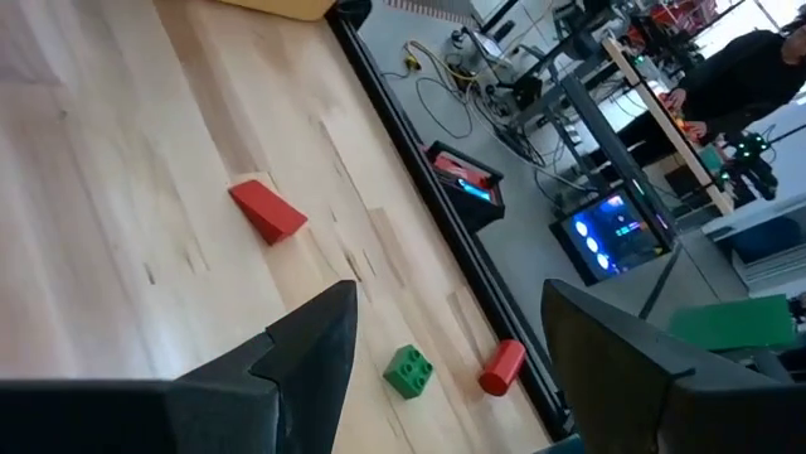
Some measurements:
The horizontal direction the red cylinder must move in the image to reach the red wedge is left.
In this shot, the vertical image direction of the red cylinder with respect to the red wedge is down.
